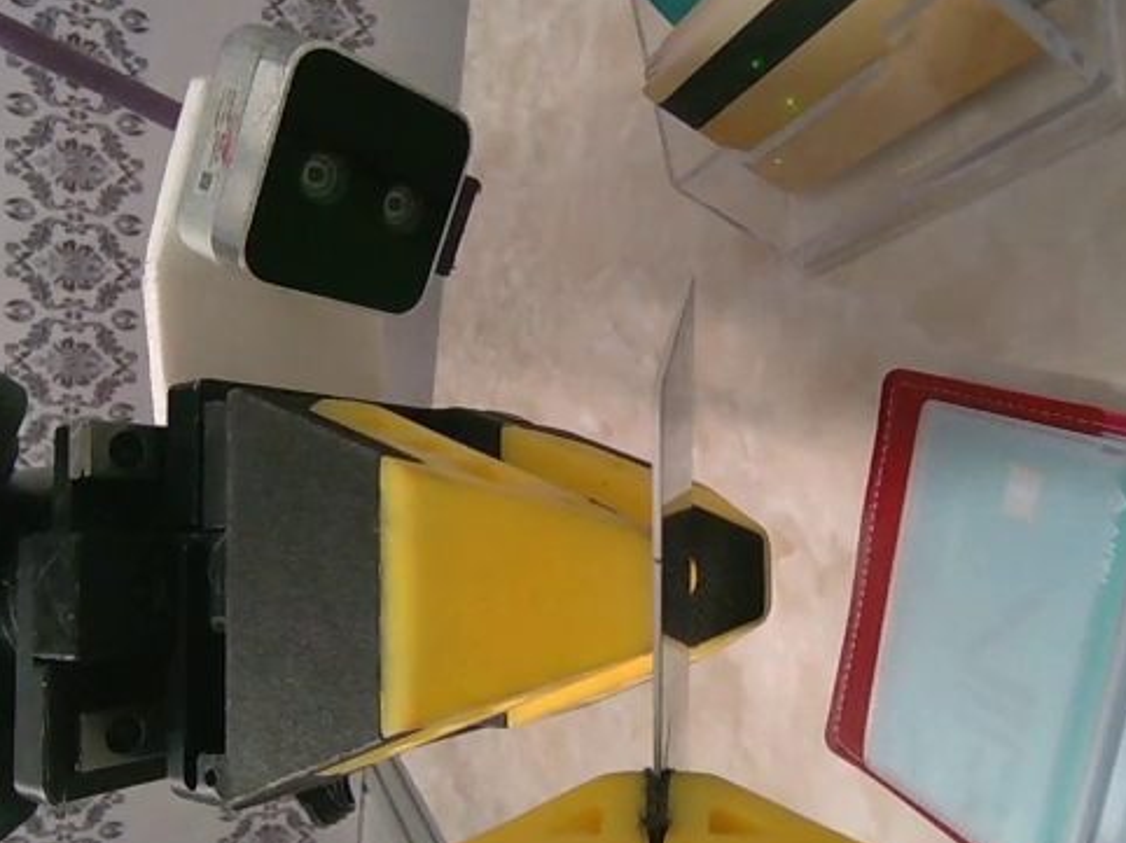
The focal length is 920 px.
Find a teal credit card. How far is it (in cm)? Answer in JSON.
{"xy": [1015, 561], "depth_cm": 19.6}
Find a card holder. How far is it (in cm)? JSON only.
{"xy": [1124, 655], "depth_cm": 17.4}
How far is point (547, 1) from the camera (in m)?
0.442
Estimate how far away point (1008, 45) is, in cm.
19.6
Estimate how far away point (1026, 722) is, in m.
0.193
